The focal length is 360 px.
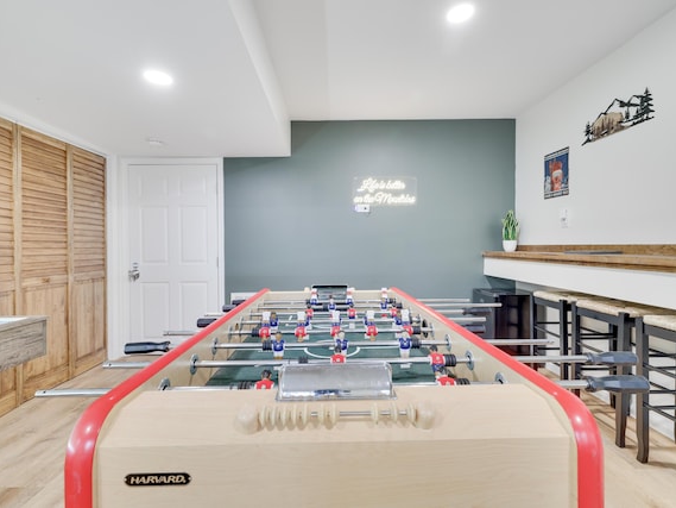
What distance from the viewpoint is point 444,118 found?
3.97 m

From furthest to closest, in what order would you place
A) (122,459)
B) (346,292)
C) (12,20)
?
(346,292)
(12,20)
(122,459)

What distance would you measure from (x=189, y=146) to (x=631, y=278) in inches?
146

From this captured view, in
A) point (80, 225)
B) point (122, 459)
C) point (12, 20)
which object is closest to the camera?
point (122, 459)

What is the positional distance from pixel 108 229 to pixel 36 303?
3.79 feet

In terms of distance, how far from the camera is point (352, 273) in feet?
13.2

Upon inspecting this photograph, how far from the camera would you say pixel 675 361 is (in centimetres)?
227

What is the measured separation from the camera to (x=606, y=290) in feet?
7.35

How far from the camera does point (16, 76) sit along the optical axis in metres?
2.10

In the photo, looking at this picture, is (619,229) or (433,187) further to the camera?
(433,187)

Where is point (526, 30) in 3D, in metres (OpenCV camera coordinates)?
(1.22, -1.44, 2.33)

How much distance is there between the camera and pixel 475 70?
2.87 metres

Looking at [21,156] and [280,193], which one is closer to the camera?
[21,156]

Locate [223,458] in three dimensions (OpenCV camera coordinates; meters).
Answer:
(-0.19, 0.34, 0.61)

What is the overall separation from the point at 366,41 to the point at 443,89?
3.57 feet

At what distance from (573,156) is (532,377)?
3.02 m

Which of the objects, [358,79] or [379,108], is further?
[379,108]

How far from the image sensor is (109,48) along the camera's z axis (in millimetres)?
1781

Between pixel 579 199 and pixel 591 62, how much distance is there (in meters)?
1.06

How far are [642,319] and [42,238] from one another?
4.22m

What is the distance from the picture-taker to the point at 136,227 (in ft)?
13.1

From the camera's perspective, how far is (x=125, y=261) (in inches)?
156

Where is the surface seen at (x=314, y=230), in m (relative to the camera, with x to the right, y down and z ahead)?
(-0.26, -0.26, 4.01)
